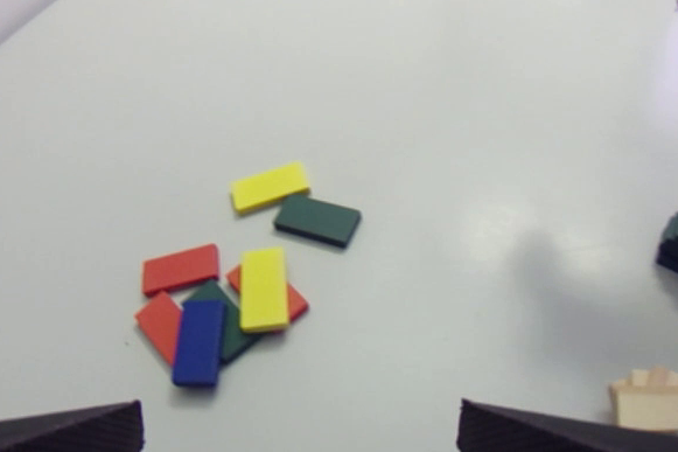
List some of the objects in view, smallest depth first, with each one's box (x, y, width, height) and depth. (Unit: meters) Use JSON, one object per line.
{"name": "blue block", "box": [173, 300, 53, 87], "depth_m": 0.239}
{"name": "dark green block", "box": [186, 280, 75, 84], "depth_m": 0.242}
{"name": "yellow block", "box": [239, 248, 50, 85], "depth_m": 0.244}
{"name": "red block", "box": [135, 292, 47, 74], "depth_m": 0.257}
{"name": "red block", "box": [142, 244, 77, 53], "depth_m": 0.271}
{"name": "dark green block", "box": [274, 195, 87, 53], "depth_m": 0.273}
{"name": "yellow block", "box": [231, 161, 78, 54], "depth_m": 0.290}

